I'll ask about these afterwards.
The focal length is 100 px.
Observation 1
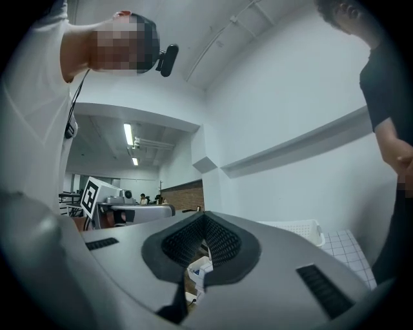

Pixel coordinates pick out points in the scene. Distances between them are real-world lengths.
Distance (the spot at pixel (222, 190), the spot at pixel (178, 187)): 2.26 m
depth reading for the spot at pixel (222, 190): 1.18 m
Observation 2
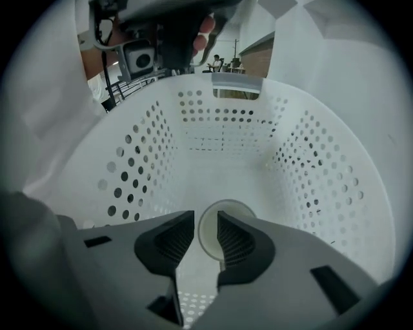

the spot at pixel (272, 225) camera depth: 0.06 m
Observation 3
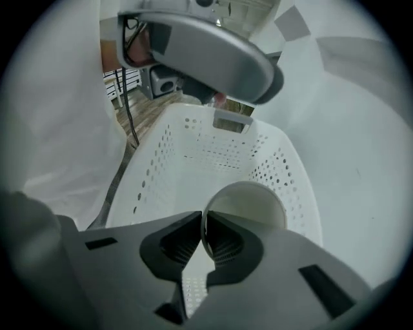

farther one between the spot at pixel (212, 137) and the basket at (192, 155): The basket at (192, 155)
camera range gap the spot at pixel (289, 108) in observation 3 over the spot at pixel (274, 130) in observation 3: 0.35 m
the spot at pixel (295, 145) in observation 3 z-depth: 0.52 m
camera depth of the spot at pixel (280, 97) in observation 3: 0.52 m
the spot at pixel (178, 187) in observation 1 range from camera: 3.09 m
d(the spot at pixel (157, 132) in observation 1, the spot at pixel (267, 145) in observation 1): 3.00 m
